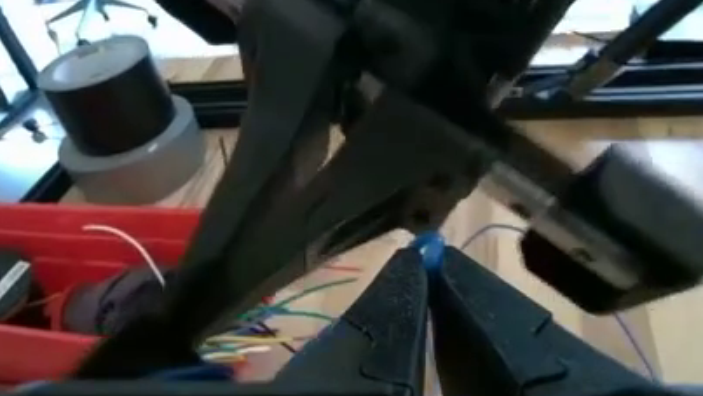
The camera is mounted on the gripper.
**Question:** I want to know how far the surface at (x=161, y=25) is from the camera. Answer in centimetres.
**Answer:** 323.5 centimetres.

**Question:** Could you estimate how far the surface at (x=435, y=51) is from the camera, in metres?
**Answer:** 0.138 metres.

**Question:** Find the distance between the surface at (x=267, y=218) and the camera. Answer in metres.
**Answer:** 0.135 metres.

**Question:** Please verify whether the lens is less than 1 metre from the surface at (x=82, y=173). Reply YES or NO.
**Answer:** YES.

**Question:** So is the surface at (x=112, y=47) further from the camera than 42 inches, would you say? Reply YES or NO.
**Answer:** NO.

